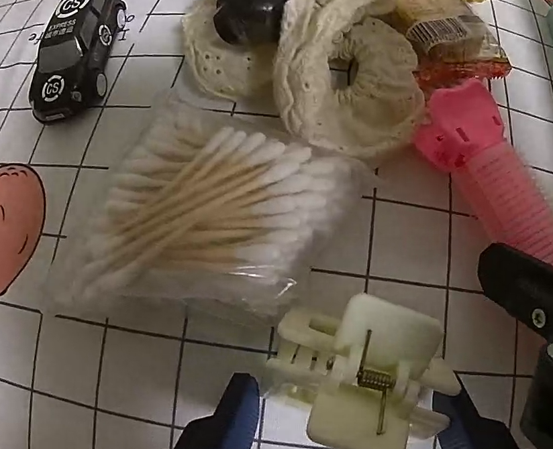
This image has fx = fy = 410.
> How far does the camera sit from pixel (170, 257)? Roughly is fine. Reply in plain English.
Pixel (170, 257) lies at roughly 11cm from the camera.
> How far away from the viewer does pixel (318, 348) sit? Roughly is fine. Reply in plain English.
The scene depth at pixel (318, 348) is 9cm.
> Could you tell me how far apart pixel (136, 198) and pixel (193, 289) really are? Roughly is fine. Reply in plain English.
The segment joining pixel (136, 198) and pixel (193, 289) has a length of 3cm.
> How far from the camera would you say pixel (86, 377) is? Roughly is fine. Reply in plain English.
The camera sees pixel (86, 377) at a depth of 13cm.
> is pixel (139, 307) more distant from the lens than pixel (193, 289)
True or false?
True
